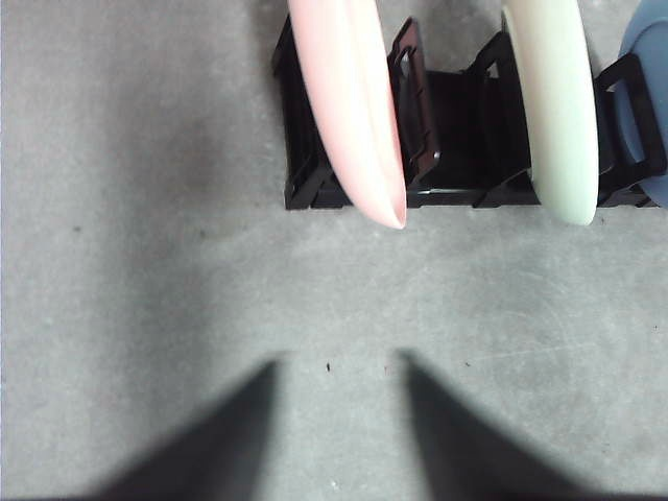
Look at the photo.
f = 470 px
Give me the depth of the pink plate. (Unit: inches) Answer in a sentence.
The distance from the camera to the pink plate is 9.0 in.
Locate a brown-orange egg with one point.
I can't spot any brown-orange egg.
